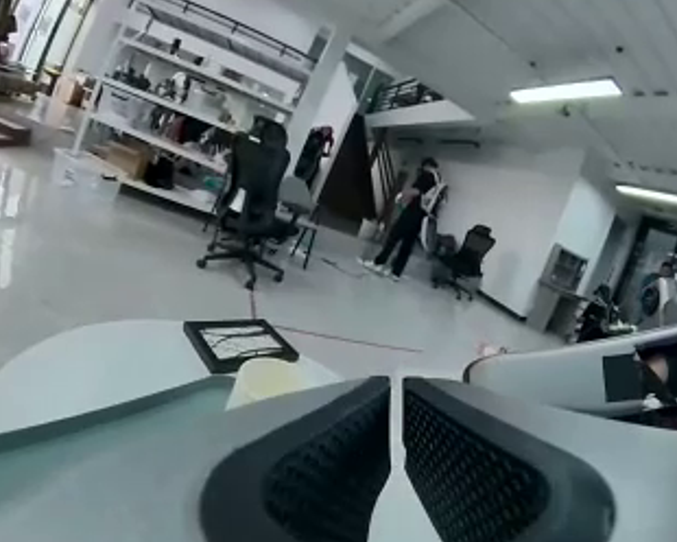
If I'm looking through this camera, how far away is the spot at pixel (204, 175), in feet?
about 12.7 feet
What distance separates the spot at pixel (223, 158) from the camera, in feet?
about 11.2 feet
Distance of the spot at pixel (472, 269) from the lens, in feet?
about 15.4 feet
So how far is the spot at pixel (551, 337) from the spot at pixel (204, 175), in feet?
about 16.8 feet
Which one is farther, camera-wise: the spot at pixel (105, 121) or the spot at pixel (551, 337)?
the spot at pixel (551, 337)
Give the depth of the spot at pixel (274, 307) relative to the camera. Answer in feet.
about 7.6 feet
In this picture, how far from the camera is the spot at pixel (372, 368), in feet?
about 6.6 feet
Could you tell me how far apart the spot at pixel (105, 121) and the spot at pixel (274, 307) really are, in feet?
about 8.0 feet
